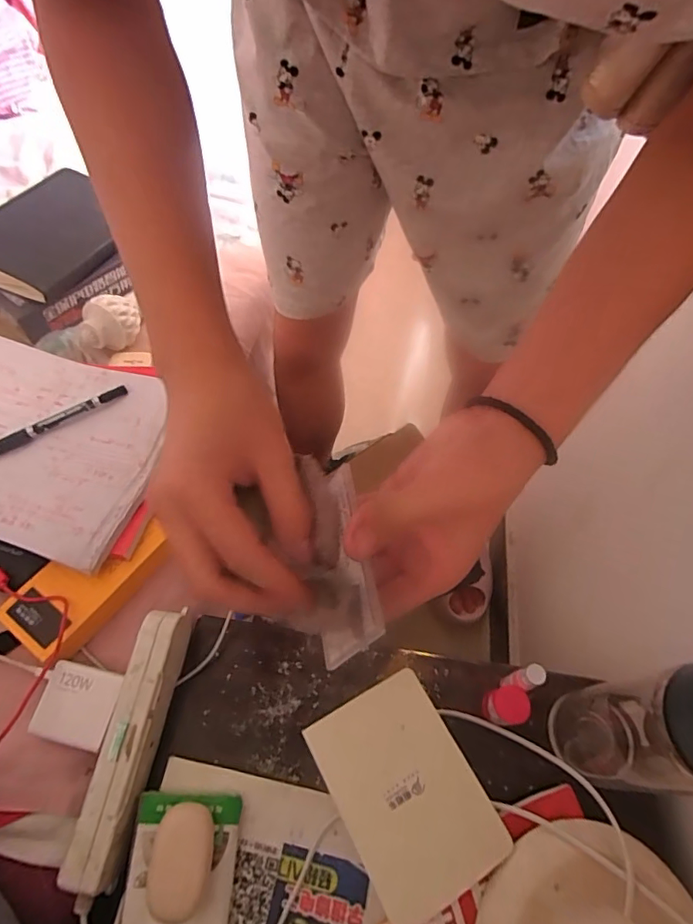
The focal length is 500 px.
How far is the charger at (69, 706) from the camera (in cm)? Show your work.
Edge pixels: (88, 666), (62, 744)
Physical size ≈ 6.8 cm
Size in pixels = sqrt((88 - 62)^2 + (744 - 666)^2) = 82 px
Distance = focal length * physical size / size in pixels = 500 * 6.8 / 82 = 41.5 cm
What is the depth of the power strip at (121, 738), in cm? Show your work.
Edge pixels: (177, 613), (83, 897)
Physical size ≈ 23.6 cm
Size in pixels = sqrt((177 - 83)^2 + (897 - 613)^2) = 299 px
Distance = focal length * physical size / size in pixels = 500 * 23.6 / 299 = 39.5 cm
